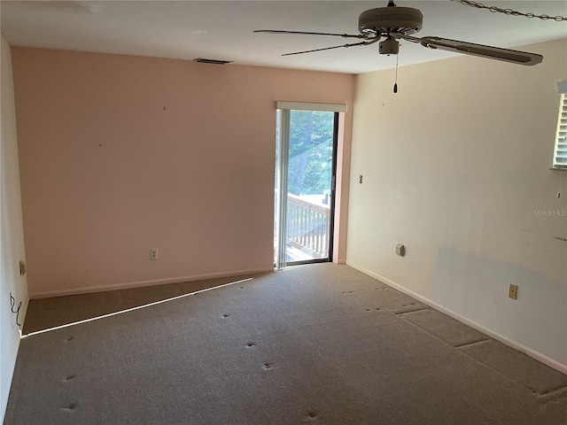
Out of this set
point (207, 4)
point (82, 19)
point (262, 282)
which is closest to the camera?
point (207, 4)

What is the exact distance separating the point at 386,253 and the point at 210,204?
6.26 ft

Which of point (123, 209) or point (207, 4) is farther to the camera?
point (123, 209)

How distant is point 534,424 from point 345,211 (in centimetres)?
311

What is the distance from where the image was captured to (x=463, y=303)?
3711mm

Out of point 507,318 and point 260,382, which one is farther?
point 507,318

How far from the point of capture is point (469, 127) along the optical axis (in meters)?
3.56

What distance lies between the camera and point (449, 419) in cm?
242

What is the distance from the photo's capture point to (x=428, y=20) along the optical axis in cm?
241

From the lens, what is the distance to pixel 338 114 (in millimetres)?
5035

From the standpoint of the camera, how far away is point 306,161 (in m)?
5.02

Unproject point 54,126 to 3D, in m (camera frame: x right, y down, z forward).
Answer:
(-1.97, -0.74, 3.78)

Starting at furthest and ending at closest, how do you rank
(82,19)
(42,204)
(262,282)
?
(262,282) > (42,204) > (82,19)

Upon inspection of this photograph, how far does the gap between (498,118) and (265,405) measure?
8.62 ft

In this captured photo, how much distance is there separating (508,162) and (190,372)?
2.69m

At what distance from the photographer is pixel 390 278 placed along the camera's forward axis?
15.1 ft

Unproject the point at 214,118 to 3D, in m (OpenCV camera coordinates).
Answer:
(-0.68, -0.94, 4.35)

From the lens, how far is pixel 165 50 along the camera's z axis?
3635 mm

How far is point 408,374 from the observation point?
2.84 meters

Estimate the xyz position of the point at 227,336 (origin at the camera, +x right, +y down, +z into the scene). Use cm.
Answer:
(-42, 94, 330)

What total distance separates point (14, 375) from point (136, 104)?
2420 mm

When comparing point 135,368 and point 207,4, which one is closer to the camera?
point 207,4

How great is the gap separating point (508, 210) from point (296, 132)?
2.37 meters
